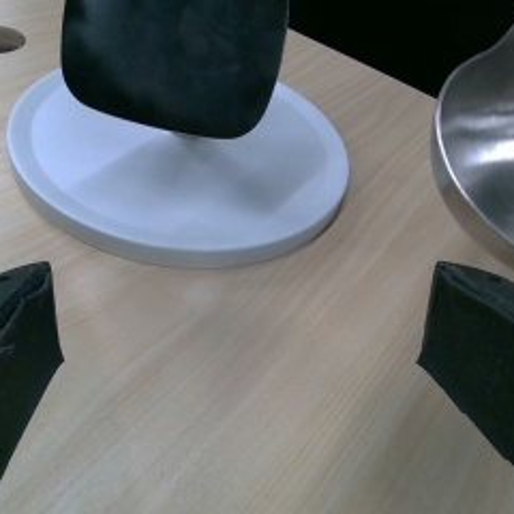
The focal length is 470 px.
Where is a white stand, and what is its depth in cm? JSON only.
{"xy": [174, 200], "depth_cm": 24.5}
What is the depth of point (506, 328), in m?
0.076
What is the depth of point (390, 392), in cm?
19.7
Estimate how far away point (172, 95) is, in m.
0.204
